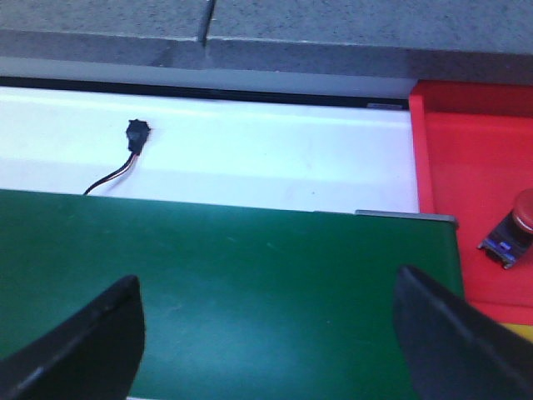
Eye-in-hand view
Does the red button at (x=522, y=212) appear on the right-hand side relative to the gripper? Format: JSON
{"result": true}
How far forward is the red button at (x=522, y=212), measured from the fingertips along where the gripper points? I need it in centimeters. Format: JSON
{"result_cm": 19.0}
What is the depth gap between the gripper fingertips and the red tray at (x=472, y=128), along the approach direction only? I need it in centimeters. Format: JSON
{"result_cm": 34.4}
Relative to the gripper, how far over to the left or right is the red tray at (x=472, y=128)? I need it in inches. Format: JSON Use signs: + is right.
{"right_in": 8.6}
